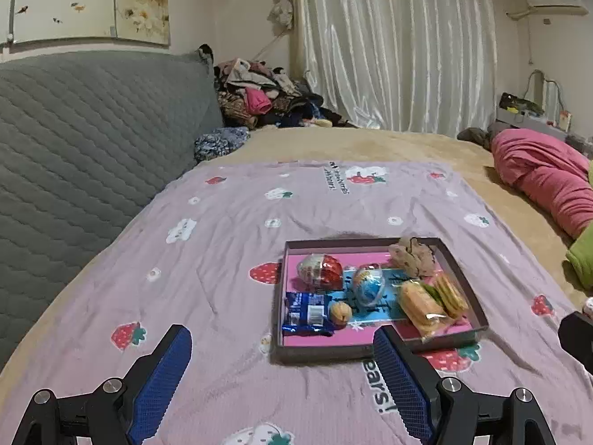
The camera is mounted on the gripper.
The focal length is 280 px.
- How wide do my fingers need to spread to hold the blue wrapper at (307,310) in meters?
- My estimate is 0.058 metres.
